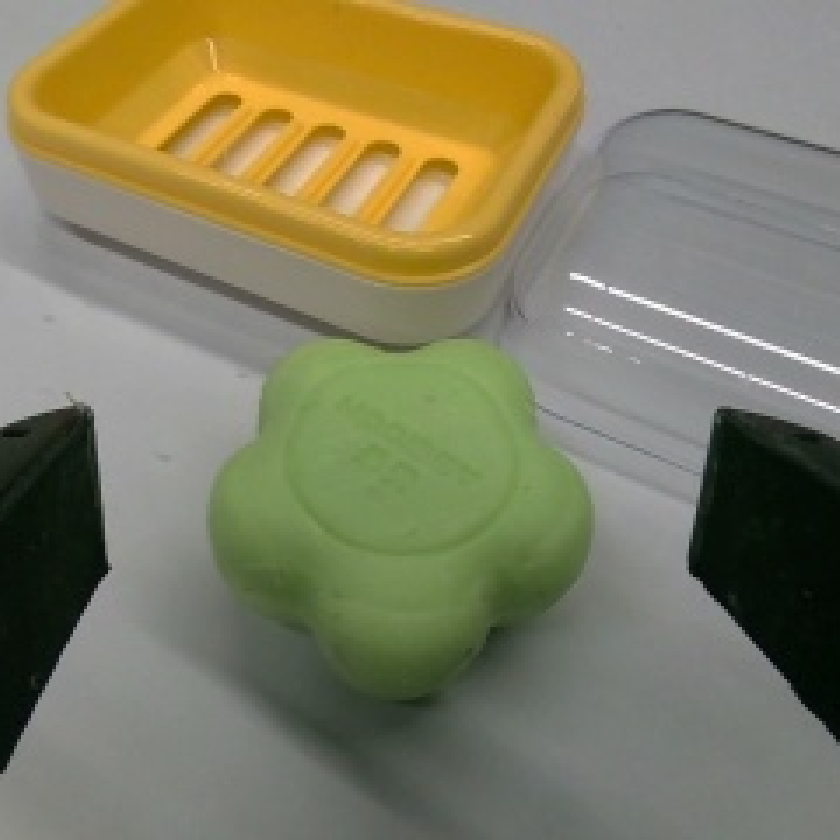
Not the length, the width: how wide is the green flower-shaped soap? Reply in plain English.
Answer:
I'd put it at 5.9 cm.
Find the distance between the green flower-shaped soap and the camera. Reply in plain English.
Answer:
The camera is 12.0 cm from the green flower-shaped soap.
